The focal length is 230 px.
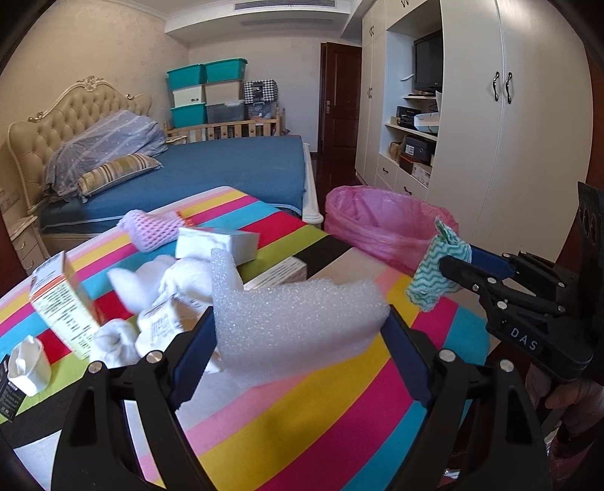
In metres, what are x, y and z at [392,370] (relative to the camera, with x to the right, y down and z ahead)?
(0.082, 0.111, 0.178)

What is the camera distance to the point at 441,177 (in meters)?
1.010

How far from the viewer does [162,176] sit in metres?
1.060

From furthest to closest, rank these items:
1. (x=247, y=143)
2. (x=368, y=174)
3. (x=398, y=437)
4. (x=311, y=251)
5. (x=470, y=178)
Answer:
1. (x=368, y=174)
2. (x=247, y=143)
3. (x=470, y=178)
4. (x=311, y=251)
5. (x=398, y=437)

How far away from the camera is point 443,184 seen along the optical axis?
3.270 ft

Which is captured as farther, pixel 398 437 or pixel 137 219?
pixel 137 219

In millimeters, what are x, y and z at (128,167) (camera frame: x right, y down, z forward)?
(-1033, -475, 1032)

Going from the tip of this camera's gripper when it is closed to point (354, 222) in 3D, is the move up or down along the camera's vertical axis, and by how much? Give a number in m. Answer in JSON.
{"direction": "up", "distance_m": 0.071}

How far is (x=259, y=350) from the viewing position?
0.286 ft

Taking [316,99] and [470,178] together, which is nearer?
[470,178]

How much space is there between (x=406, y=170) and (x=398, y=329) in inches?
63.47

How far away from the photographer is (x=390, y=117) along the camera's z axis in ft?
5.884

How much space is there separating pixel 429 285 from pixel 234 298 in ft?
0.533

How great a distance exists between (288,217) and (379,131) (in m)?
1.983

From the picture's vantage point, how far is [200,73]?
2.387 meters

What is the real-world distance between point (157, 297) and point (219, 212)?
249 millimetres

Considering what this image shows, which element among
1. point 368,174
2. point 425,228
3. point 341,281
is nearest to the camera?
point 341,281

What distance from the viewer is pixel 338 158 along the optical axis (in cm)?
377.0

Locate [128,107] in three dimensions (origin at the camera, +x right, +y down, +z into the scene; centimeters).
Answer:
(-198.6, -160.9, 172.5)

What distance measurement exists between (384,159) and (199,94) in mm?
2729

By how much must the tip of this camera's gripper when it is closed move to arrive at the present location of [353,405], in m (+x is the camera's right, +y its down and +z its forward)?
(0.041, 0.092, 0.023)

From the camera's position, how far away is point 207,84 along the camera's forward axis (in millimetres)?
2513

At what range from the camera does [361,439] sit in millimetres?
128

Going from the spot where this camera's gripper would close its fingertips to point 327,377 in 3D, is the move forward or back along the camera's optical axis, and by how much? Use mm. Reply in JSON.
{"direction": "forward", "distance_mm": 45}

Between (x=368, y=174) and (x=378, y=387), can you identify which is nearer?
(x=378, y=387)

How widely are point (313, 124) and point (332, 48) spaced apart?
4.795ft

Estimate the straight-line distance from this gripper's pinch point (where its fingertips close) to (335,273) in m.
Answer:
0.163
